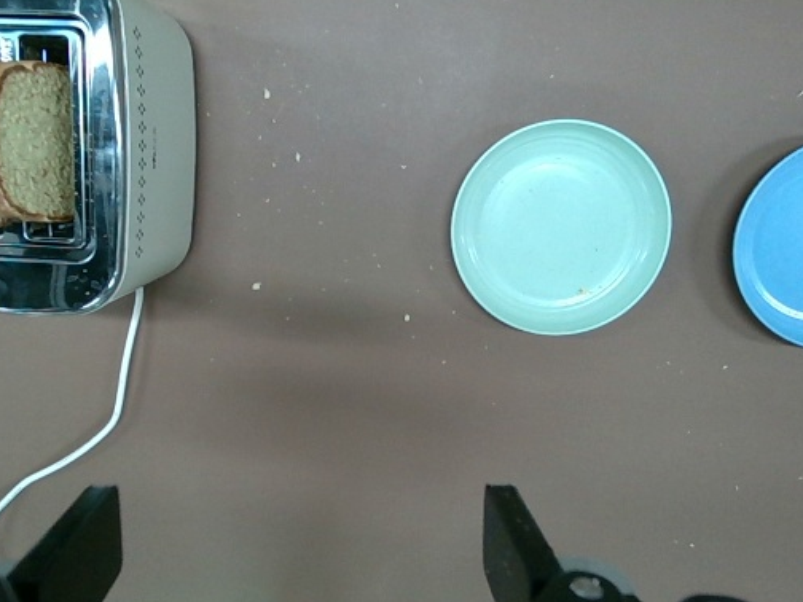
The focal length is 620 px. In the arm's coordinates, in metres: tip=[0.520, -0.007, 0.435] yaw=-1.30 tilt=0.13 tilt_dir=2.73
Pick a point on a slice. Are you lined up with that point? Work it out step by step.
Slice: pixel (21, 150)
Where the gripper would land: (370, 242)
Gap right in the picture ≈ -0.218 m
Gap up in the picture ≈ 0.095 m
Picture right, in the arm's axes = (cos(yaw), sin(yaw)) = (cos(-1.30), sin(-1.30)) = (0.267, -0.964)
Picture up, in the arm's axes = (-sin(yaw), cos(yaw)) = (0.964, 0.267)
Move = gap right × picture right + gap up × picture up = -0.218 × (0.267, -0.964) + 0.095 × (0.964, 0.267) = (0.033, 0.236) m
New position = tip + move = (0.520, -0.007) + (0.033, 0.236) = (0.553, 0.229) m
Distance to move = √(0.033² + 0.236²) = 0.238 m
Lined up (within 0.02 m)? 0.238 ≥ 0.02, so no
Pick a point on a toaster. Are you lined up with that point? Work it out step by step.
Toaster: pixel (10, 2)
Where the gripper would land: (370, 242)
Gap right in the picture ≈ -0.227 m
Gap up in the picture ≈ 0.192 m
Picture right, in the arm's axes = (cos(yaw), sin(yaw)) = (cos(-1.30), sin(-1.30)) = (0.267, -0.964)
Picture up, in the arm's axes = (-sin(yaw), cos(yaw)) = (0.964, 0.267)
Move = gap right × picture right + gap up × picture up = -0.227 × (0.267, -0.964) + 0.192 × (0.964, 0.267) = (0.124, 0.270) m
New position = tip + move = (0.520, -0.007) + (0.124, 0.270) = (0.644, 0.263) m
Distance to move = √(0.124² + 0.270²) = 0.297 m
Lined up (within 0.02 m)? 0.297 ≥ 0.02, so no
